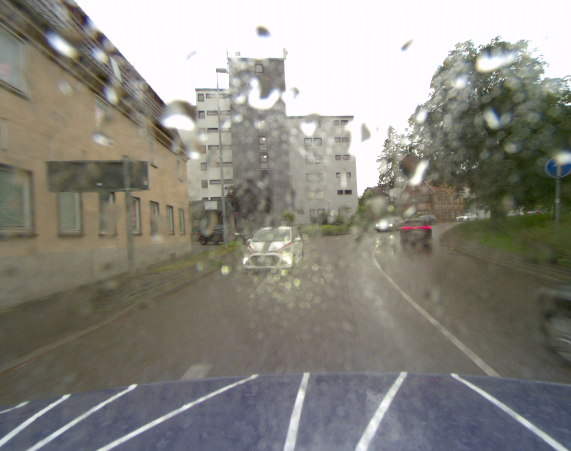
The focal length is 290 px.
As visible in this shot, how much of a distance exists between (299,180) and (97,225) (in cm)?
3639

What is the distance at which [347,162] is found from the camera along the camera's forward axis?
44558 millimetres

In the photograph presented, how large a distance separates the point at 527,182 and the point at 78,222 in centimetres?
1791

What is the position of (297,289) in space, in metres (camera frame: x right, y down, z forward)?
(0.36, 1.66, 7.43)

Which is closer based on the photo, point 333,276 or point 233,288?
point 233,288

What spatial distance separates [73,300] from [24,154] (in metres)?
3.65

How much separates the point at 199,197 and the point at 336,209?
71.0ft

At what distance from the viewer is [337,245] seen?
19.3 meters

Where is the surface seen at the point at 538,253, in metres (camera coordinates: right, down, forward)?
(7.05, 0.77, 7.41)

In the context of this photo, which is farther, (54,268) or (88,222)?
(88,222)

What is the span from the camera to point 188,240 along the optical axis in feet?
59.5

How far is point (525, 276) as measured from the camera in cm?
738

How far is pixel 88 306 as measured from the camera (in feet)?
20.1

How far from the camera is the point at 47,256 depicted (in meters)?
7.62

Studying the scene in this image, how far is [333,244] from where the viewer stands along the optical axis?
2013 centimetres

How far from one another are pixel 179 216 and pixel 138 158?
4.94 m

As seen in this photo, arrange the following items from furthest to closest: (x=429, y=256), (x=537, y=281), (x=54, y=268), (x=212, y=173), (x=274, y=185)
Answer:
(x=212, y=173) > (x=274, y=185) > (x=429, y=256) > (x=54, y=268) > (x=537, y=281)

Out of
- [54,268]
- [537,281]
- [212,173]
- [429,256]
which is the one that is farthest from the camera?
[212,173]

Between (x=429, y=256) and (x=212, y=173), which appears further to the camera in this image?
(x=212, y=173)

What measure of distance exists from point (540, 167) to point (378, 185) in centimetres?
5699

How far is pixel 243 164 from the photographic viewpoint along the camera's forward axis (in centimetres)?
4364

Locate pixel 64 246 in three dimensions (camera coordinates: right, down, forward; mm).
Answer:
(-5811, 574, 8173)

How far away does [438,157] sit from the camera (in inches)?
750
